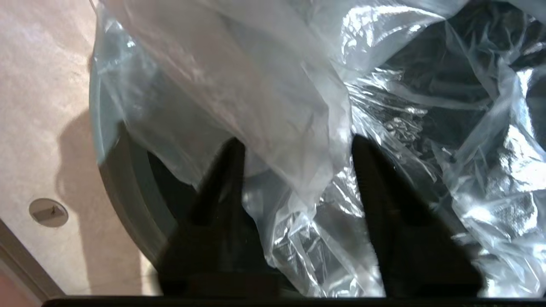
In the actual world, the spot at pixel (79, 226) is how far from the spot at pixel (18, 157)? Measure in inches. 5.9
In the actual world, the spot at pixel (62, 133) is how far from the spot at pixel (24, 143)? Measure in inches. 2.5
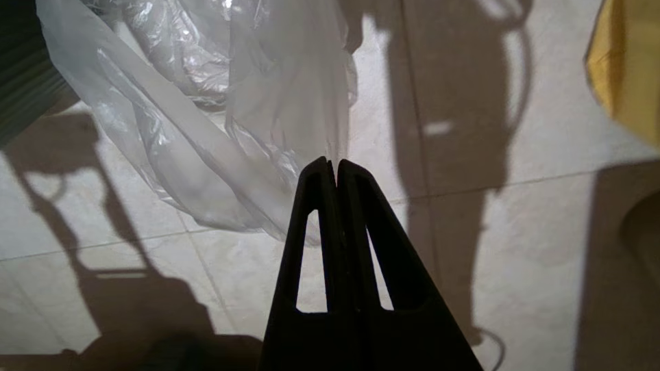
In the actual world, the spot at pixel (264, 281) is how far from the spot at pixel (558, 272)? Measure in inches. 15.1
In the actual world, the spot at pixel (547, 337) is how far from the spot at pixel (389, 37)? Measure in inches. 19.0
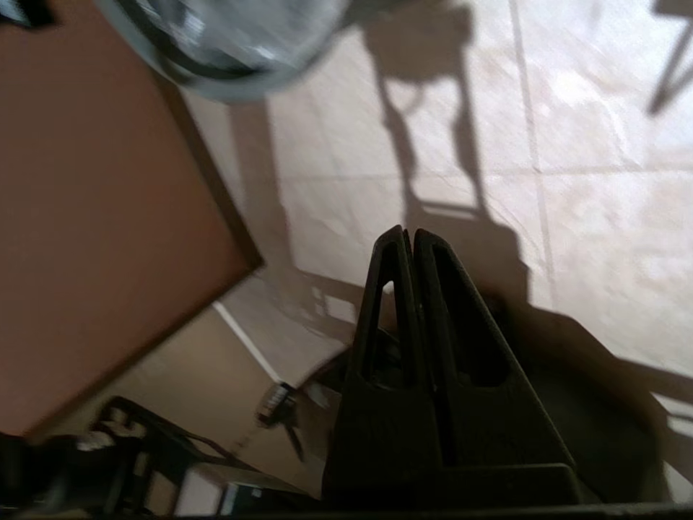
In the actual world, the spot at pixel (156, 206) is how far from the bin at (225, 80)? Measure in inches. 22.6
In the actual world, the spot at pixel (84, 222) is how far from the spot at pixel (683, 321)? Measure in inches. 33.3
